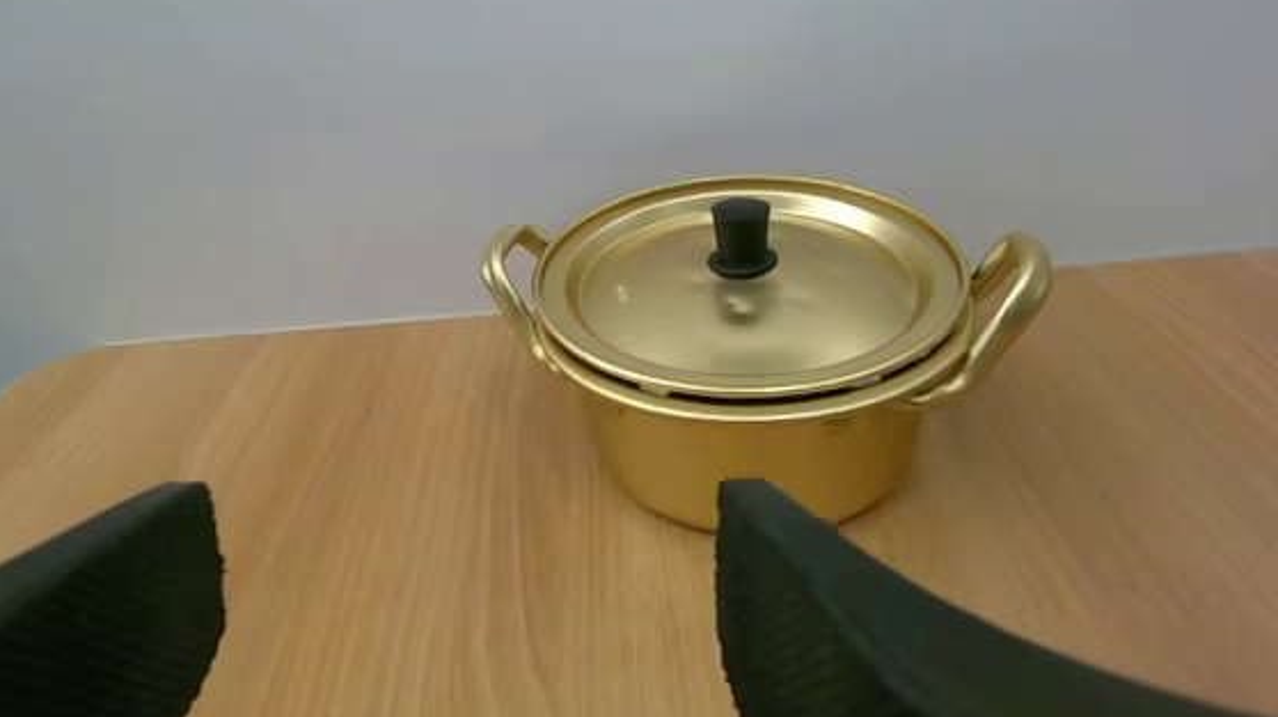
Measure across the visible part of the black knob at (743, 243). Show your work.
True span ≈ 3.1 cm
Edge pixels: (743, 198), (743, 278)
Apparent span = 278 − 198 = 80 px
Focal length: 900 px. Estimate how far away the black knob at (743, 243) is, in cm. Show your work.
Depth = focal length × true span / apparent span = 900 × 3.1 / 80 = 34.9 cm
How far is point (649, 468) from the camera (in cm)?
32.4
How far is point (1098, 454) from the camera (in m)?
0.347
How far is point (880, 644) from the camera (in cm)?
7.2
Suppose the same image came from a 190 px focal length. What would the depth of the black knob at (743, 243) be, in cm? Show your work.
Depth = focal length × true span / apparent span = 190 × 3.1 / 80 = 7.4 cm
